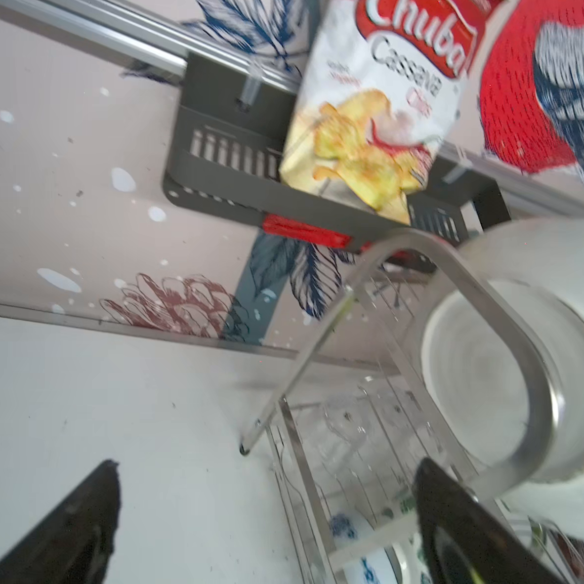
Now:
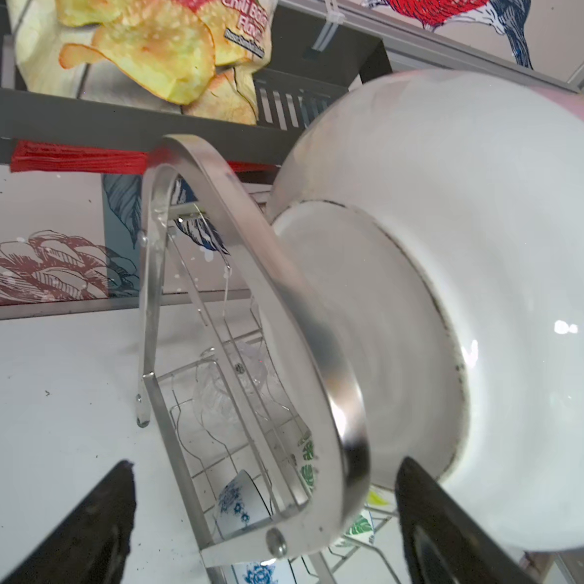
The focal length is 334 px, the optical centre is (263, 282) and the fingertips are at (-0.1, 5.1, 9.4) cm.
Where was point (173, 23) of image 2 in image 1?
[377, 161]
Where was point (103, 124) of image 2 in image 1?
[329, 213]
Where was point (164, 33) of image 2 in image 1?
[373, 167]
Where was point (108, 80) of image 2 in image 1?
[338, 189]
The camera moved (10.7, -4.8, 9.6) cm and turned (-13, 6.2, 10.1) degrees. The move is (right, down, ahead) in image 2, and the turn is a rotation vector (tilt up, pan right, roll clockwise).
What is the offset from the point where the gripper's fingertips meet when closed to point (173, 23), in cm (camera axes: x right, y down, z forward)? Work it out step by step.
Match in image 1: (377, 161)
Lens distortion: small
Corrected for the turn = (377, 161) rotated by (13, -6.2, -10.1) degrees = (318, 54)
Shift in x = 318 - 173 = 145 px
Pixels from centre = 318 - 263 = 55 px
Depth = (focal length · move right - pixels from centre · move ahead) / shift = (334 · 10.7 - 55 · 9.6) / 145 = (3573.8 - 528) / 145 = 3045.8 / 145 = 21.0 cm
Right of the camera ≈ -5.7 cm
Down from the camera ≈ -15.2 cm
From the fingertips = (right, down, depth) - fingertips = (-5.7, -15.2, 21.0) - (-0.1, 5.1, 9.4) = (-5.6, -20.3, 11.6) cm
Between the fingers? no
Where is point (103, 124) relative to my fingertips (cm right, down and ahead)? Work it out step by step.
Match in image 1: (329, 213)
Lens distortion: small
Corrected for the turn = (329, 213) rotated by (13, -6.2, -10.1) degrees = (275, 122)
Shift in x = 275 - 103 = 172 px
Pixels from centre = 275 - 263 = 12 px
Depth = (focal length · move right - pixels from centre · move ahead) / shift = (334 · 10.7 - 12 · 9.6) / 172 = (3573.8 - 115.2) / 172 = 3458.6 / 172 = 20.1 cm
Right of the camera ≈ -9.7 cm
Down from the camera ≈ -8.9 cm
From the fingertips = (right, down, depth) - fingertips = (-9.7, -8.9, 20.1) - (-0.1, 5.1, 9.4) = (-9.6, -14.0, 10.7) cm
Between the fingers? no
